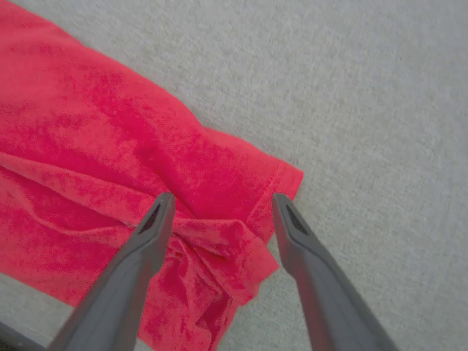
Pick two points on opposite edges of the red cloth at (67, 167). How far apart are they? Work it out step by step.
True size ≈ 14.2 cm
Endpoints: (9, 275), (123, 65)
Size in the image = √((123 − 9)² + (275 − 65)²) = 239 px
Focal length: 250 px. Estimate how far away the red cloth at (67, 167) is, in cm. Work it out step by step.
Distance from the camera = focal length × true size ÷ size in the image = 250 × 14.2 ÷ 239 = 14.9 cm
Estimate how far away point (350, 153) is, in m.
0.174
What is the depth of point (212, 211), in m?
0.152
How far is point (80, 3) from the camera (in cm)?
17.4
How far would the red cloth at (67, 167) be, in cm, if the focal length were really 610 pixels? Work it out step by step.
Distance from the camera = focal length × true size ÷ size in the image = 610 × 14.2 ÷ 239 = 36.2 cm
